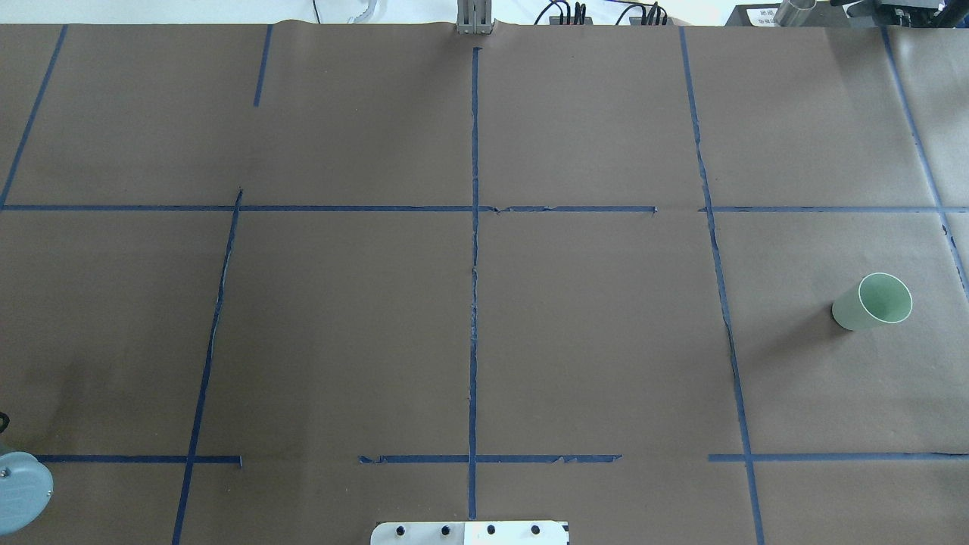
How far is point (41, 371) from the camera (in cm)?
79.1
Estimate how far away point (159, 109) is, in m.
0.968
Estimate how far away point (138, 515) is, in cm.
72.2
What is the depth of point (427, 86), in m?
0.987
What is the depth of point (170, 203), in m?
0.896
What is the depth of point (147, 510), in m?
0.727
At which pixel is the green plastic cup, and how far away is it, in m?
(880, 297), 0.803 m
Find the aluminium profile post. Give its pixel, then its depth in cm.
(473, 17), 99.2 cm
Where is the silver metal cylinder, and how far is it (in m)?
(791, 14), 1.076 m
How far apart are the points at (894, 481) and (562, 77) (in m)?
0.838
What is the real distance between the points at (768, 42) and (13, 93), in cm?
143.7
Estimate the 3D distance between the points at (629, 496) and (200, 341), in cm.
68.1
